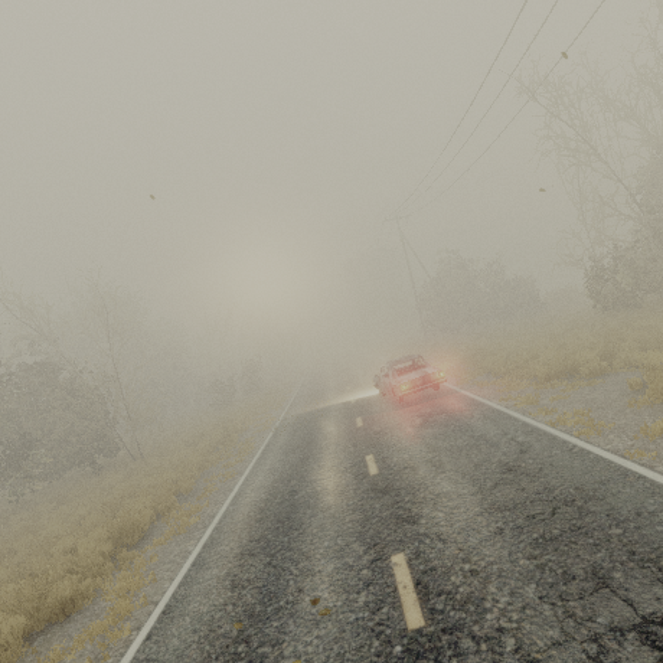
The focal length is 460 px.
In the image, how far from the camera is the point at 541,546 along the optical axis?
5.12m

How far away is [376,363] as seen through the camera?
3482cm

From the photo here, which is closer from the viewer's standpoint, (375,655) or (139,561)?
(375,655)

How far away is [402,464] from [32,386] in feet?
69.7

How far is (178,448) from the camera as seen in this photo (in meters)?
22.5

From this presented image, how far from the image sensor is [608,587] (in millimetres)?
4159

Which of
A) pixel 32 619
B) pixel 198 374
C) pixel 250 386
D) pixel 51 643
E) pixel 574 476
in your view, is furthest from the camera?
pixel 198 374

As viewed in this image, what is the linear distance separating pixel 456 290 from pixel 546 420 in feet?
91.3

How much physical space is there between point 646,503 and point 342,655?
3.94 metres

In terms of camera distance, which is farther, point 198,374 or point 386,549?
point 198,374

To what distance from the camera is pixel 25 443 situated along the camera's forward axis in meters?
19.9

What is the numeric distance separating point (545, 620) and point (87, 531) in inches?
501

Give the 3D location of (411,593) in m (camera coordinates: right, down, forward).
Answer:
(0.90, 2.90, 5.06)

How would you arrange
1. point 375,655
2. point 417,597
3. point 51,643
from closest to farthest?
1. point 375,655
2. point 417,597
3. point 51,643

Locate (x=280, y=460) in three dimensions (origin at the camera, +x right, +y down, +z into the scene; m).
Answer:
(-1.45, 3.81, 13.71)

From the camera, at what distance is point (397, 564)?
5.75 meters

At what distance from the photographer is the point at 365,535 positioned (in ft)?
22.5

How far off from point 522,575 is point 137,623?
5.74 meters

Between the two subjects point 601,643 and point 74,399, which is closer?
point 601,643

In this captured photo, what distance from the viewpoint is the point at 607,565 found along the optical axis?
4460 mm

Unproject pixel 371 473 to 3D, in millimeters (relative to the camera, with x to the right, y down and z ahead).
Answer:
(857, 2966, 9581)
